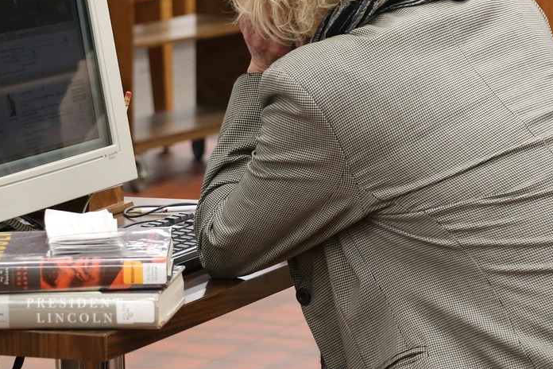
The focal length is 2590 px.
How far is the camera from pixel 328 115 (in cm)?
312

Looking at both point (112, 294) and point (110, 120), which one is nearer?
point (112, 294)

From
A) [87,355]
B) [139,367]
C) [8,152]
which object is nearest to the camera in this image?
[87,355]

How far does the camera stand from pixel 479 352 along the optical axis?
10.3ft

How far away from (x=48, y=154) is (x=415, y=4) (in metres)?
0.66

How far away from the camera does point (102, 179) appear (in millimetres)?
3923

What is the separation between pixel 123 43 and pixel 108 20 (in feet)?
23.7

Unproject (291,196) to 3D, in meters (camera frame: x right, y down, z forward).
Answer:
(0.02, 0.01, 3.22)

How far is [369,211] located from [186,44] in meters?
17.3

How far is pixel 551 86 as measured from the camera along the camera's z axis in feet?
11.0

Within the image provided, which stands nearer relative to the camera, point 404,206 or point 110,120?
point 404,206

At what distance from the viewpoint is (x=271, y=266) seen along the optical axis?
3.46m

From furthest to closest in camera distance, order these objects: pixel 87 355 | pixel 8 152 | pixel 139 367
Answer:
pixel 139 367, pixel 8 152, pixel 87 355

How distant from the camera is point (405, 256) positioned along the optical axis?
3.21 m

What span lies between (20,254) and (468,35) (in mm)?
689

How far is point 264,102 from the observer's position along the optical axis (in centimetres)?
330

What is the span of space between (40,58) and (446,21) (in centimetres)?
71

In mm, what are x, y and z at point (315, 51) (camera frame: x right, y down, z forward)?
(49, -166, 3231)

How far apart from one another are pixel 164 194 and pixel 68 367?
799 cm

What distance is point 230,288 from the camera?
11.2 ft

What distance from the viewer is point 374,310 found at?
3.24 m

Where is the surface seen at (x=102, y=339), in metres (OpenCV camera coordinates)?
(-0.19, 0.17, 2.90)
